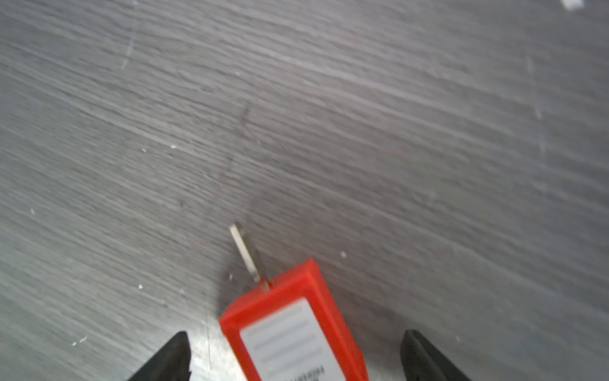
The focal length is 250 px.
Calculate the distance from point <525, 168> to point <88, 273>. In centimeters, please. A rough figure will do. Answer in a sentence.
Point <525, 168> and point <88, 273> are 19 centimeters apart.
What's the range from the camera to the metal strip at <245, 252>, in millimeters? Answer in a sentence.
The metal strip at <245, 252> lies at roughly 106 millimeters from the camera.
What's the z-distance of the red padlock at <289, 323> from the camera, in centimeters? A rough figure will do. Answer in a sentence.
The estimated depth of the red padlock at <289, 323> from the camera is 8 centimeters.
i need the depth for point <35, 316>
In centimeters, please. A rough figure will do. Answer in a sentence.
Point <35, 316> is at a depth of 12 centimeters.
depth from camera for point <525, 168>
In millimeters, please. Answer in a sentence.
The range from the camera to point <525, 168> is 97 millimeters.
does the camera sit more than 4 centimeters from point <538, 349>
Yep
